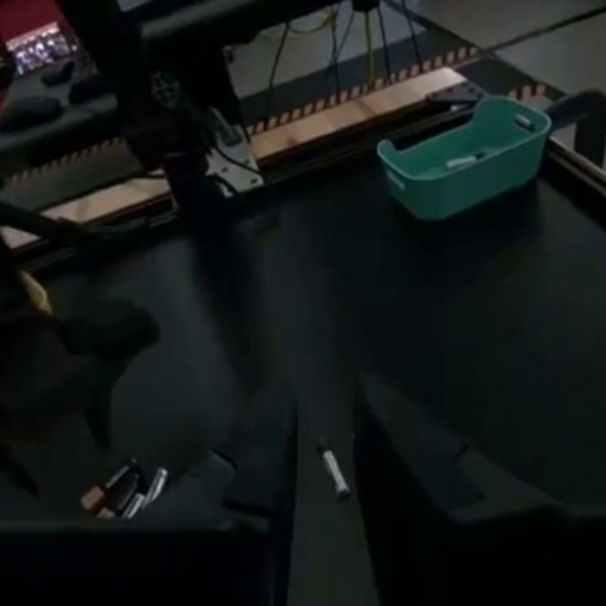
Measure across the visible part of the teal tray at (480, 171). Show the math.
Actual size ~ 16.5 cm
Opposite edges: (392, 188), (549, 124)
Size in pixels = sqrt((549 - 392)**2 + (188 - 124)**2) = 170 px
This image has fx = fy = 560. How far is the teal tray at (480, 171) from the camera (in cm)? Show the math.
Depth = focal length * actual size / size in pixels = 560 * 16.5 / 170 = 54.4 cm
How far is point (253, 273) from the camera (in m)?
0.587
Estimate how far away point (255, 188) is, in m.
0.682
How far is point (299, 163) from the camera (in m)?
0.716
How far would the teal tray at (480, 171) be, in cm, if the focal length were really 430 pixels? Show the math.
Depth = focal length * actual size / size in pixels = 430 * 16.5 / 170 = 41.7 cm
